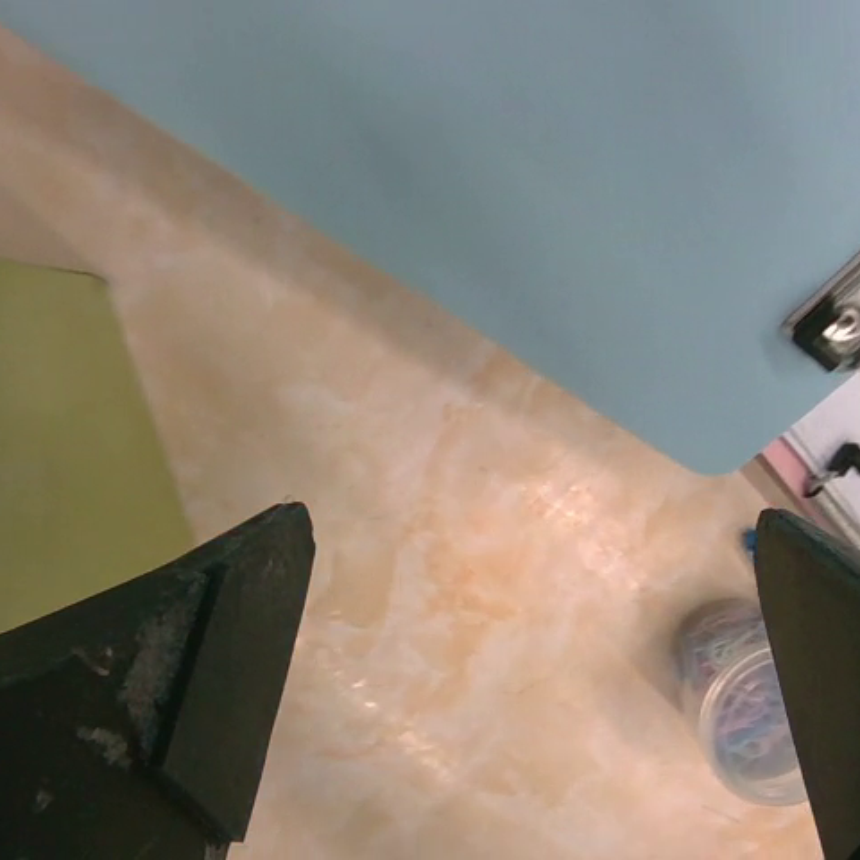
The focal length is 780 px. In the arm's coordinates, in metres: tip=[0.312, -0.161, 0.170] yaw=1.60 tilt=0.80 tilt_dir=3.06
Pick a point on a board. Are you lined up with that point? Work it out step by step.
Board: pixel (541, 197)
Spot straight below the gripper: (484, 449)
Offset right in the image ≈ 0.010 m
Offset up in the image ≈ 0.077 m
Image right, in the arm's axes = (cos(yaw), sin(yaw)) = (cos(1.60), sin(1.60)) = (-0.029, 1.000)
Image up, in the arm's axes = (-sin(yaw), cos(yaw)) = (-1.000, -0.029)
Move = offset right × image right + offset up × image up = 0.010 × (-0.029, 1.000) + 0.077 × (-1.000, -0.029) = (-0.077, 0.008) m
Target = tip + move = (0.312, -0.161) + (-0.077, 0.008) = (0.235, -0.153) m
Distance to move = √((-0.077)² + 0.008²) = 0.077 m
Lined up (within 0.02 m)? 0.077 ≥ 0.02, so no
